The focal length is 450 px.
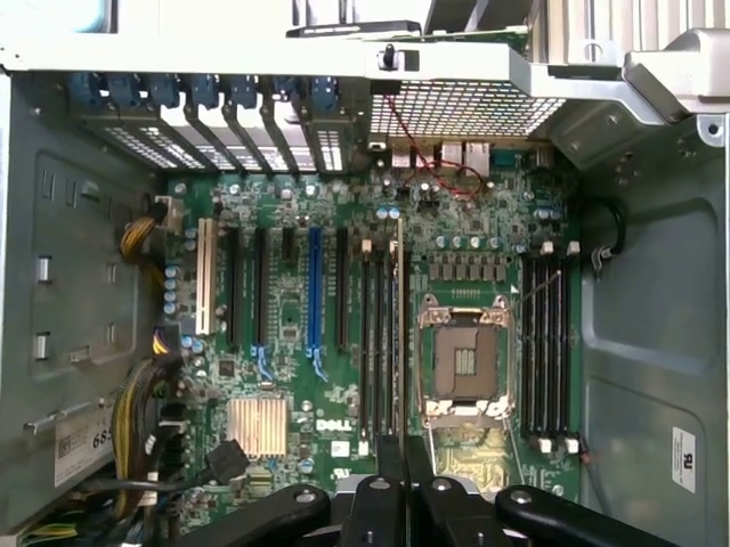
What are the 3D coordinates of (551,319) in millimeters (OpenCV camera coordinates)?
(145, 32, 346)

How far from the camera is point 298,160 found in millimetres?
316

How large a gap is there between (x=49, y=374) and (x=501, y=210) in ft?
1.027

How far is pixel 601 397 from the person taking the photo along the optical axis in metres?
0.322

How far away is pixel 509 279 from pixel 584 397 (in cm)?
10.7

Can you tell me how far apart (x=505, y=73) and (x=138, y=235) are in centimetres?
22.7

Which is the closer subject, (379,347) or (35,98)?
(35,98)

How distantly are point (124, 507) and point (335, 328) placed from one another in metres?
0.176

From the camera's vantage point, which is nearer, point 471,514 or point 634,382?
point 471,514

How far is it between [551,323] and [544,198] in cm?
9.8

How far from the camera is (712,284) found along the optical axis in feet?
0.714

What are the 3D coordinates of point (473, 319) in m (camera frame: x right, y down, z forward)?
(0.085, 0.032, 0.347)

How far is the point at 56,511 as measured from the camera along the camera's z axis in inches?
11.13

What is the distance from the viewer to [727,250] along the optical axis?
20.1 centimetres

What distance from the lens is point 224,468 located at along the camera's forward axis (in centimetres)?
28.5

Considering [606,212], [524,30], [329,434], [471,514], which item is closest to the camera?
[471,514]

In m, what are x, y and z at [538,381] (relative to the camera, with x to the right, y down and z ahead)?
(0.134, 0.079, 0.343)

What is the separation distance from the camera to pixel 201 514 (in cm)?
33.9

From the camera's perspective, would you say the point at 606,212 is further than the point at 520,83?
Yes

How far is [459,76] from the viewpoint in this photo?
7.87 inches

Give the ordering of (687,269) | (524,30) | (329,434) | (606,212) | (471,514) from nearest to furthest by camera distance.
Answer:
(471,514) → (687,269) → (524,30) → (606,212) → (329,434)

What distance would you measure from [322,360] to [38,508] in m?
0.187

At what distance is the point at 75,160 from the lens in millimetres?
244
